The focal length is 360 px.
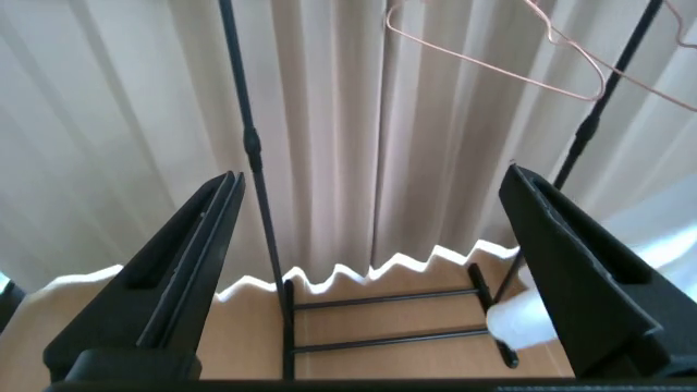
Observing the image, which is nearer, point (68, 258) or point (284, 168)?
point (284, 168)

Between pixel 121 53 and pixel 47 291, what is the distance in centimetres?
116.3

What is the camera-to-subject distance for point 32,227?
1156mm

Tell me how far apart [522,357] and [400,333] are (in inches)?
16.48

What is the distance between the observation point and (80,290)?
142.4cm

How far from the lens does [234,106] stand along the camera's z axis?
898mm

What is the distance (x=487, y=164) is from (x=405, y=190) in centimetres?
27.5

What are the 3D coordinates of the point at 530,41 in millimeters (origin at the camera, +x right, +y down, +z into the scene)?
(453, -372, 878)

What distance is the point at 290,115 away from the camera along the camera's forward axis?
944 mm

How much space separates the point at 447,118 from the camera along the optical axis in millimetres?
1002

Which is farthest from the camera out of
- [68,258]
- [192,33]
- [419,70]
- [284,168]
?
[68,258]

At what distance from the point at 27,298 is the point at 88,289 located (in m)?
0.219

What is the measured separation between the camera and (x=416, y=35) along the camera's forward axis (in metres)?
0.853

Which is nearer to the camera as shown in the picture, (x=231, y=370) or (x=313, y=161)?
(x=313, y=161)

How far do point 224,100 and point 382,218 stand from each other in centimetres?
63.6

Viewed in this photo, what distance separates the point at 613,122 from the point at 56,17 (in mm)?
1477

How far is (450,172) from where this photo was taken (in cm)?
119.2

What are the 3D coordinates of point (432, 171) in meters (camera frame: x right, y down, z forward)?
(0.275, -0.070, 1.142)

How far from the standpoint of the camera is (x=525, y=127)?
3.678 ft

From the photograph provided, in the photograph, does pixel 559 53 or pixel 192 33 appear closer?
pixel 192 33

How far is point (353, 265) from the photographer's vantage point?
1417 millimetres

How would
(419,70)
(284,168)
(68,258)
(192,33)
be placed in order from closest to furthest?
(192,33)
(419,70)
(284,168)
(68,258)

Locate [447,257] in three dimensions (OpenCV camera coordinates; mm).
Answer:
(430, 273, 1530)
